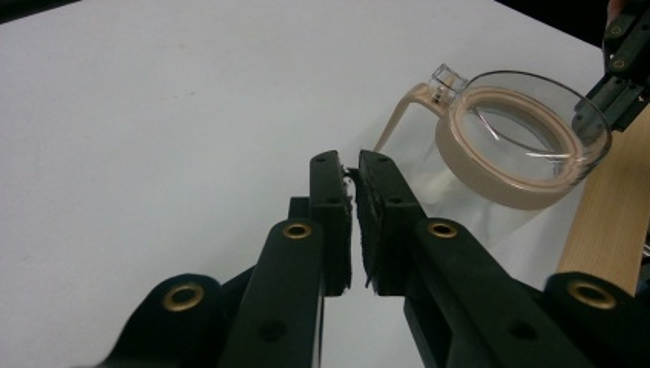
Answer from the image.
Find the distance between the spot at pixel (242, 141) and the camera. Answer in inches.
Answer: Roughly 10.7 in.
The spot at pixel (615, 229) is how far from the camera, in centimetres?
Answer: It's roughly 30.3 cm from the lens.
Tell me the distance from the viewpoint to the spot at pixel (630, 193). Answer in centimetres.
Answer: Looks like 33.2 cm.
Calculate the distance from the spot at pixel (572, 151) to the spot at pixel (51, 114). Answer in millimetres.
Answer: My estimate is 360 mm.
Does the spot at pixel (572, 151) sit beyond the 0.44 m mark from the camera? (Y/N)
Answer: N
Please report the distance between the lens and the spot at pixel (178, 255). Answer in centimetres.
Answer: Its depth is about 20.9 cm.
